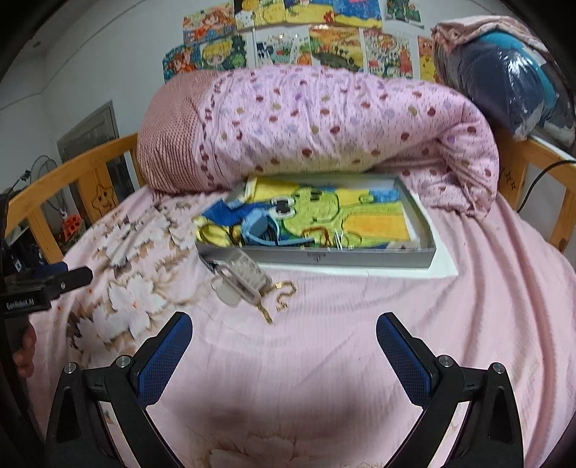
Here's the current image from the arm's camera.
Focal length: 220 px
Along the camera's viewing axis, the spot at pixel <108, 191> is 0.478 meters out.
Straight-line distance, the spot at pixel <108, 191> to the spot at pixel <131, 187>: 1.074 meters.
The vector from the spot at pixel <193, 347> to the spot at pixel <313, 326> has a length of 0.129 meters.
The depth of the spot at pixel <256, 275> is 0.246 meters.
